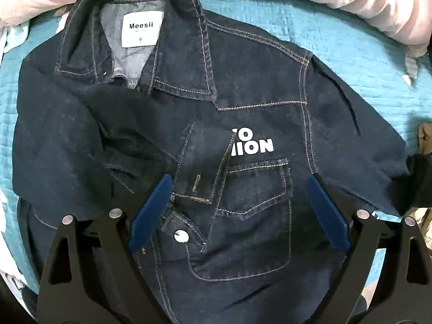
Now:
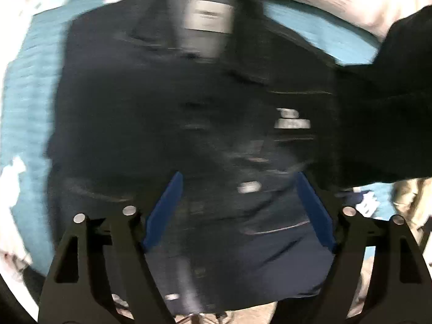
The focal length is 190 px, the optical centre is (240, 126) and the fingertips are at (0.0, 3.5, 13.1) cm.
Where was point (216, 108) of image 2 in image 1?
[144, 141]
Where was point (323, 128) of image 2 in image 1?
[290, 148]
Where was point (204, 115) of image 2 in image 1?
[126, 152]
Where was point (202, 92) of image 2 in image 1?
[122, 124]
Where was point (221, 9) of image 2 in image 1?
[156, 17]
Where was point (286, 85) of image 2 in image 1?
[238, 97]
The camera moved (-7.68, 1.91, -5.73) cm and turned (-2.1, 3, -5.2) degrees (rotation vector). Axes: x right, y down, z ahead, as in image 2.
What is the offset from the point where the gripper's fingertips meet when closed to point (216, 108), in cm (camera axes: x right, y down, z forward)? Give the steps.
Match in image 1: (144, 141)
Lens distortion: too large to triangulate
Depth by eye ≈ 23.8 cm
Right of the camera = (x − centre x) × depth ÷ focal length = (216 − 240) × 23.8 ÷ 190 = -3.0 cm
Down from the camera = (y − centre y) × depth ÷ focal length = (108 − 126) × 23.8 ÷ 190 = -2.3 cm
From the fingertips = (right, down, depth) − fingertips = (-3.0, -2.3, 23.8) − (0.0, 3.5, 13.1) = (-3.0, -5.8, 10.7) cm
Between the fingers? no
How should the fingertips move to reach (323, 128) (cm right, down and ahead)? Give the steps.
Match in image 1: (290, 148)
Lens distortion: too large to triangulate
Depth by eye ≈ 27.8 cm
Right of the camera ≈ 13.1 cm
Down from the camera ≈ 0.3 cm
From the fingertips = (right, down, depth) − fingertips = (13.1, 0.3, 27.8) − (0.0, 3.5, 13.1) = (13.1, -3.2, 14.7) cm
Between the fingers? no
